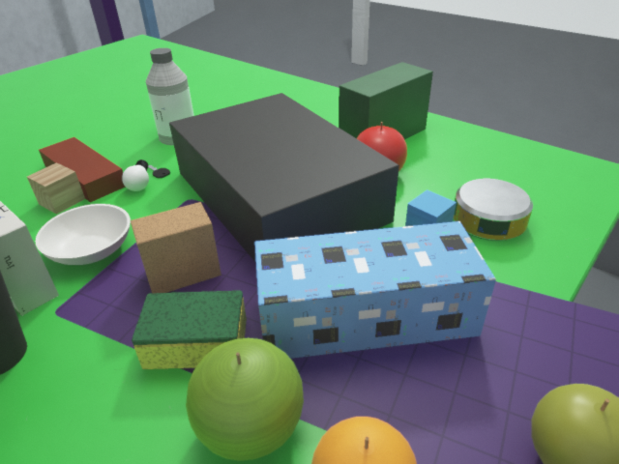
Which is closest to the camera between the box at pixel (283, 172) and the bottle at pixel (167, 93)?
The box
How far does the block at pixel (386, 101) lie from the point of view of this shot?
679 millimeters
Is pixel (49, 202) further back in the scene than pixel (195, 246)? (yes/no)
Yes
From where the camera stands, is pixel (391, 307) or pixel (536, 193) closer?
Pixel (391, 307)
Pixel (338, 199) is it farther from camera than pixel (294, 105)? (yes/no)
No
Between the box at pixel (283, 172) and the block at pixel (386, 101), how far is it?
232 millimeters
